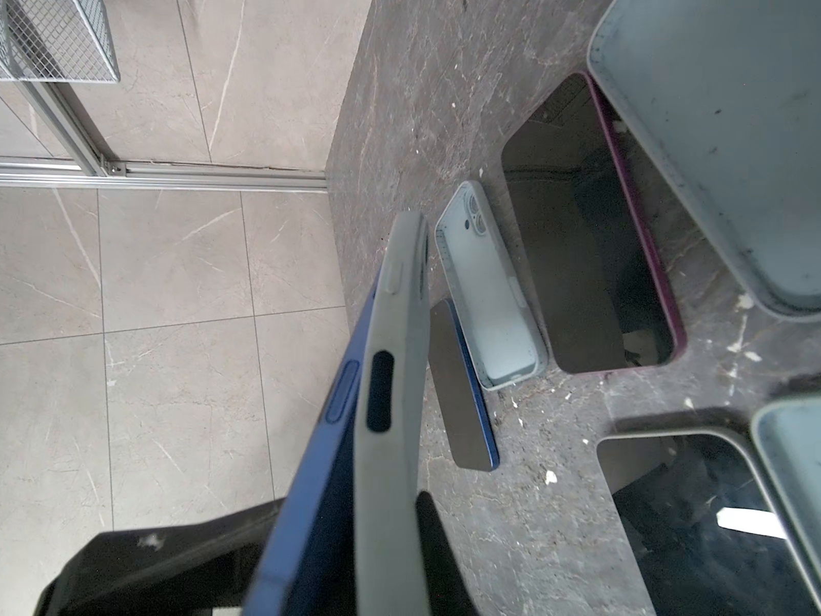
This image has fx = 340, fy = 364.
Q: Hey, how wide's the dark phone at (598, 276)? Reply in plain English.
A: The span of the dark phone at (598, 276) from edge to edge is 7.0 cm.
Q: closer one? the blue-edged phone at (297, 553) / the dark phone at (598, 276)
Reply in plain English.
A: Between the blue-edged phone at (297, 553) and the dark phone at (598, 276), the one more in the foreground is the blue-edged phone.
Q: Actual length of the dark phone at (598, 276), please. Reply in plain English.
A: At its longest, the dark phone at (598, 276) measures roughly 14.6 cm.
